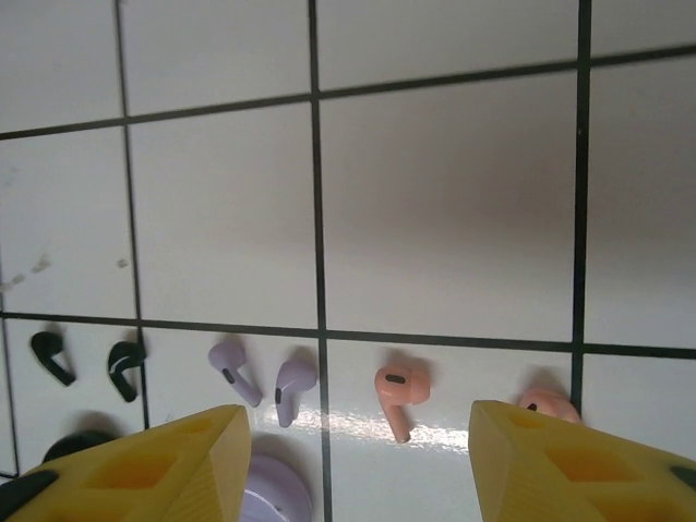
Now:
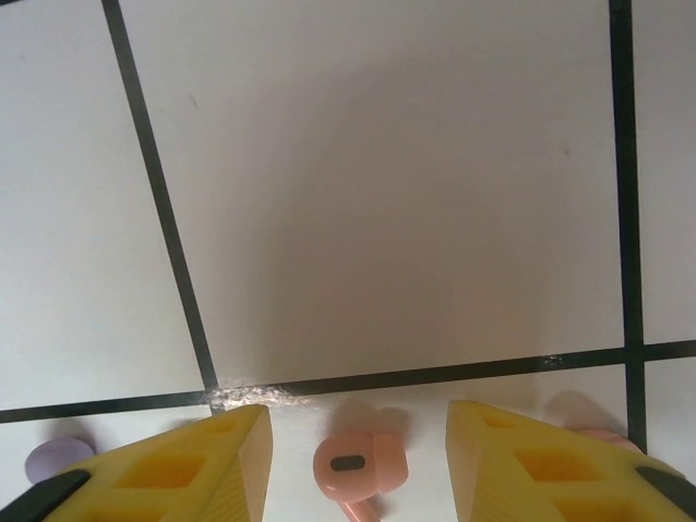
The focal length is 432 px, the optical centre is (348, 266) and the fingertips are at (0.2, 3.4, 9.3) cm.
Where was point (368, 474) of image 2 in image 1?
[406, 389]
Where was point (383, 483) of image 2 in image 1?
[414, 397]
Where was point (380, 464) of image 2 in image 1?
[413, 385]
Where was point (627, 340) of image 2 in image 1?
[574, 338]
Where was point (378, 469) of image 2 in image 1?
[412, 388]
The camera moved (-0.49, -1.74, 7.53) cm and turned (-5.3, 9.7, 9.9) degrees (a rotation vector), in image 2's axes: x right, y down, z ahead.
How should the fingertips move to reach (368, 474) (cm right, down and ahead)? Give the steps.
Same point in image 1: (406, 389)
Lens distortion: small
Without the rotation = (406, 389) rotated by (5.3, -9.7, -9.9) degrees = (349, 341)
Shift in y = 341 - 474 = -133 px
Pixels from centre = 341 - 266 = 75 px
Depth = (focal length × move down - pixels from centre × move ahead) / shift = (432 × (-1.74) - 75 × 7.53) / (-133) = (-751.68 - 564.75) / (-133) = -1316.43 / (-133) = 9.9 cm
Right of the camera = (x - centre x) × depth / focal length = (368 - 348) × 9.9 / 432 = 0.5 cm
Down from the camera = (y - centre y) × depth / focal length = (474 - 266) × 9.9 / 432 = 4.8 cm
From the fingertips = (right, down, depth) - fingertips = (0.5, 4.8, 9.9) - (0.2, 3.4, 9.3) = (0.3, 1.4, 0.6) cm
If I closed now, would that point be between the fingertips? maybe
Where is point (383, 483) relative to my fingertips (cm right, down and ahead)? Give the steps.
Same point in image 1: (414, 397)
Lens distortion: small
Without the rotation = (414, 397) rotated by (5.3, -9.7, -9.9) degrees = (357, 346)
Shift in y = 346 - 483 = -137 px
Pixels from centre = 346 - 266 = 80 px
Depth = (focal length × move down - pixels from centre × move ahead) / shift = (432 × (-1.74) - 80 × 7.53) / (-137) = (-751.68 - 602.4) / (-137) = -1354.08 / (-137) = 9.9 cm
Right of the camera = (x - centre x) × depth / focal length = (383 - 348) × 9.9 / 432 = 0.8 cm
Down from the camera = (y - centre y) × depth / focal length = (483 - 266) × 9.9 / 432 = 5.0 cm
From the fingertips = (right, down, depth) - fingertips = (0.8, 5.0, 9.9) - (0.2, 3.4, 9.3) = (0.6, 1.6, 0.6) cm
If I closed now, would that point be between the fingertips? maybe
